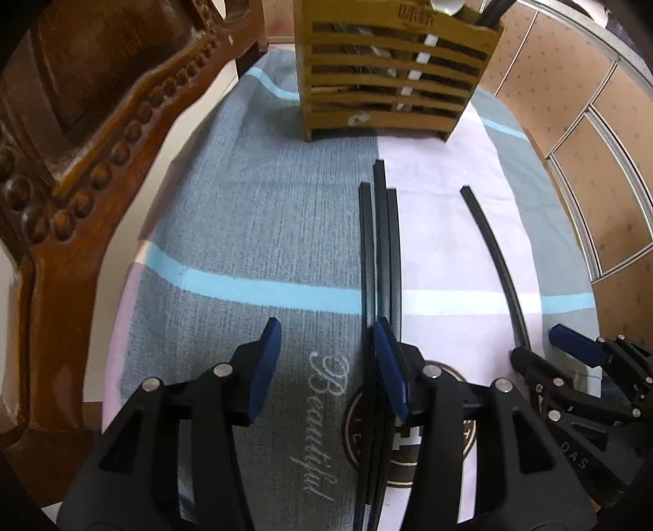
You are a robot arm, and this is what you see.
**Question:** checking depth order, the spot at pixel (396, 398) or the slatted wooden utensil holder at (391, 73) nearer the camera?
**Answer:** The spot at pixel (396, 398).

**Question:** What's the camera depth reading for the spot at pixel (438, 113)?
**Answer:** 7.3 in.

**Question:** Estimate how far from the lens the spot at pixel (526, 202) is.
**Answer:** 7.2 in.

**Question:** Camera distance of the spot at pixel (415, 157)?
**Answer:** 7.5 in.

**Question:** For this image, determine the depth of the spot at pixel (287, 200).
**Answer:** 6.4 in.

